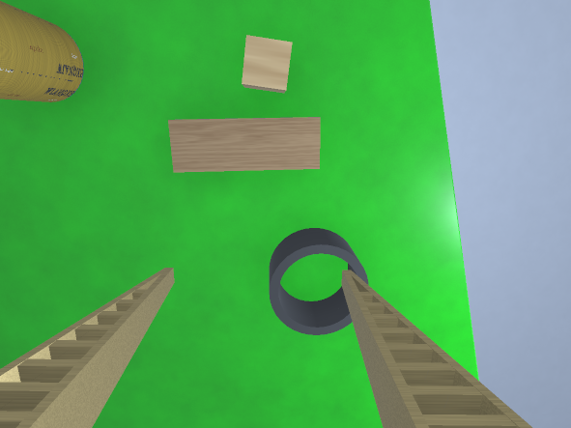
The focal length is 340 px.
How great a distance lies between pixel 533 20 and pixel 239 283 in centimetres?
139.0

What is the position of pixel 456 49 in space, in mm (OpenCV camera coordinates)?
(585, -562, 1160)

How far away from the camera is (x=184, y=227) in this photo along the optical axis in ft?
1.136

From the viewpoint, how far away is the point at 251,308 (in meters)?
0.375

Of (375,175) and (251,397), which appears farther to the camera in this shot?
(251,397)

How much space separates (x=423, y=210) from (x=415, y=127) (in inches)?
3.36

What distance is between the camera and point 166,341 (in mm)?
381

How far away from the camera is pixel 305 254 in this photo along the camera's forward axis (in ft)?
1.014

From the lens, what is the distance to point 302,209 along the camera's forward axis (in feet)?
1.139

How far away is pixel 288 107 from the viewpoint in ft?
1.047

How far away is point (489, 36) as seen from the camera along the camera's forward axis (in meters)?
1.154

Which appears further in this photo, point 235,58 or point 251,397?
point 251,397

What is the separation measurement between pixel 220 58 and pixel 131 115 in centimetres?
9.7

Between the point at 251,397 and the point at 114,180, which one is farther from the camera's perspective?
the point at 251,397

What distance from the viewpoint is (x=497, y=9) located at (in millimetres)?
1131

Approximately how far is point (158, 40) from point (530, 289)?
5.492 ft

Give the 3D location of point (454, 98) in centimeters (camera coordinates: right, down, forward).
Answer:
(59.9, -41.1, 120.4)
